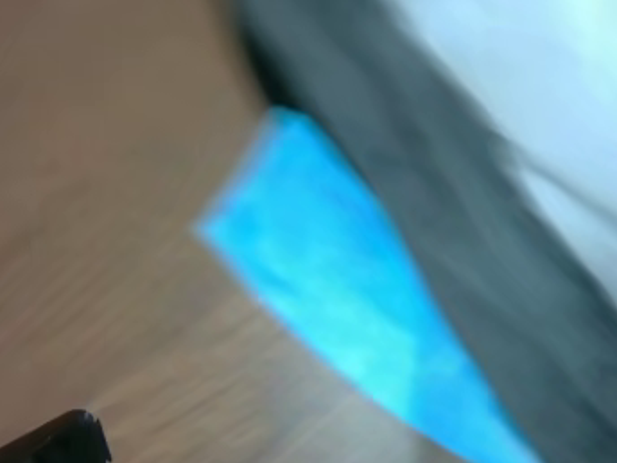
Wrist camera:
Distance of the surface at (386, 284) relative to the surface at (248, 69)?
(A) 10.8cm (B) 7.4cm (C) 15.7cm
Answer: C
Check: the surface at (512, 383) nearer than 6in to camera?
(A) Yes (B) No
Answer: B
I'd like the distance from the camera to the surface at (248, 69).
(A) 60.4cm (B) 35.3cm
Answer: B
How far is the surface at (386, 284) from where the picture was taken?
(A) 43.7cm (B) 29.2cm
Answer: B
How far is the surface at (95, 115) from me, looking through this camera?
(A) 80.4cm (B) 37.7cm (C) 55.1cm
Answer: B
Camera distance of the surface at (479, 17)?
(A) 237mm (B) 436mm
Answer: A
